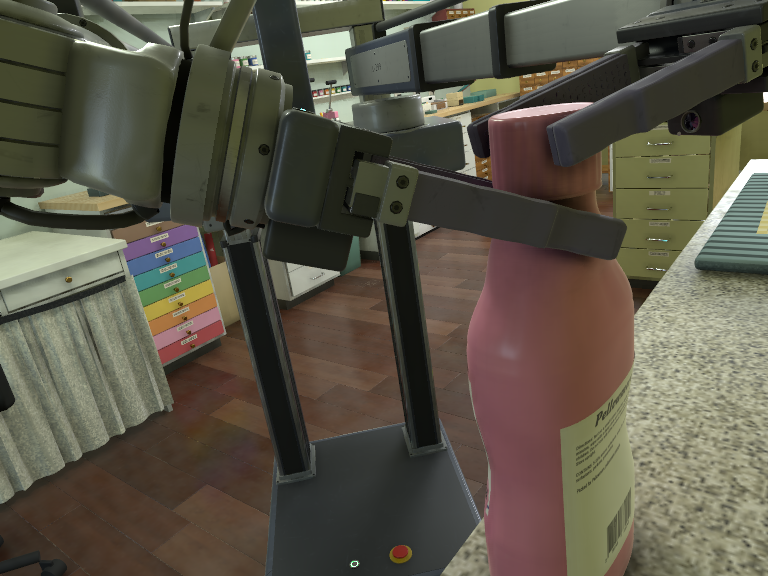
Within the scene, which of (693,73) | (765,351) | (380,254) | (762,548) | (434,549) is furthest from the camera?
(380,254)

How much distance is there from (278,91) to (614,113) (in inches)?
5.26

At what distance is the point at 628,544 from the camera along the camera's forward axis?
0.334 metres

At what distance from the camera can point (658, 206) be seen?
267.7cm

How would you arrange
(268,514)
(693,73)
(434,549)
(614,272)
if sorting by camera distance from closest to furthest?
1. (693,73)
2. (614,272)
3. (434,549)
4. (268,514)

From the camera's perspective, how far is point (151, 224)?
259.0 cm

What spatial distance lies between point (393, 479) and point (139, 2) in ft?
8.481

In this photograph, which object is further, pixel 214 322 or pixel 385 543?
pixel 214 322

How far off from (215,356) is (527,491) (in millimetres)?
2809

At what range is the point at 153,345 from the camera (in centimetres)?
233.4

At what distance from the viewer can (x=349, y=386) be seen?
95.87 inches

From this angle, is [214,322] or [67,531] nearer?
[67,531]

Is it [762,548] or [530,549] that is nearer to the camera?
[530,549]

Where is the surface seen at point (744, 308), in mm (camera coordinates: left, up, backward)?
(-395, -22, -632)

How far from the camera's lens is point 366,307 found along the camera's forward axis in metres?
3.247

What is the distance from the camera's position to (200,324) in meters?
2.845

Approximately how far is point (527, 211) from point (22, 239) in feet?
9.299

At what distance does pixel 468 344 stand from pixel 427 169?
0.290ft

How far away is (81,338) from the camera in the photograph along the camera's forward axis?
2.104 metres

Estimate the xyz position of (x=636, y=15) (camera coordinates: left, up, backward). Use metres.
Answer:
(-0.195, 0.210, -0.445)

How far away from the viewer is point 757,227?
81.6 cm

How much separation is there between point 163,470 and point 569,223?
83.89 inches

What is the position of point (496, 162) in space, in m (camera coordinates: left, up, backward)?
(-0.051, 0.057, -0.262)
